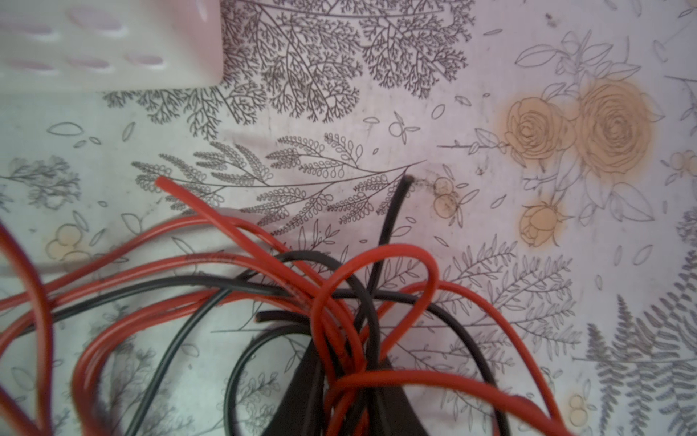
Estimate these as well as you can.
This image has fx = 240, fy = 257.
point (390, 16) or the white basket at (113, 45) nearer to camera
The white basket at (113, 45)

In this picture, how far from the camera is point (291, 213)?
About 3.8 inches

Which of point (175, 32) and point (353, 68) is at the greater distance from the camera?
Point (353, 68)

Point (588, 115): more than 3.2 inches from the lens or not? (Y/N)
Y

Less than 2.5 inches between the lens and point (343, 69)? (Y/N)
N

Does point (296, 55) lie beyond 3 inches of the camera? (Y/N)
Y

